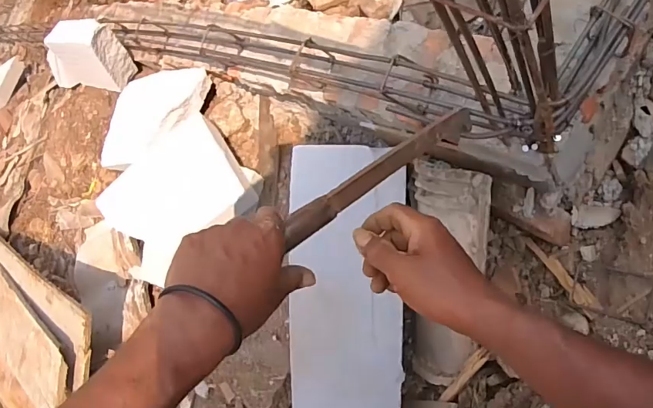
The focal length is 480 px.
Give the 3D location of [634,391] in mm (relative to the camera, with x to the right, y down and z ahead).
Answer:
(214, 130, 263)

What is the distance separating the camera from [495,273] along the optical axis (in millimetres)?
842

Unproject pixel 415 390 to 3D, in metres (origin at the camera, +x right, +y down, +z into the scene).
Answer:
(0.176, 0.382, 0.908)

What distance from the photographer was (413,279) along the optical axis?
373mm

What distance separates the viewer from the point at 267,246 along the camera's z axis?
0.35 meters

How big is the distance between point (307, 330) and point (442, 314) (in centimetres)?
46.9

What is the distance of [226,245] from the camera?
34.7cm

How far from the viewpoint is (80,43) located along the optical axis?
0.96 meters

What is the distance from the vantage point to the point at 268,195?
0.94m

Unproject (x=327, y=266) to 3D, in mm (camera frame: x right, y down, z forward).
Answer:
(2, 105, 800)

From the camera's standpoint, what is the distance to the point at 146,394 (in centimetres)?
26.0

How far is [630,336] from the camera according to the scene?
56.8 centimetres

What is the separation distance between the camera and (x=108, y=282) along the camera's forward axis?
3.367 feet
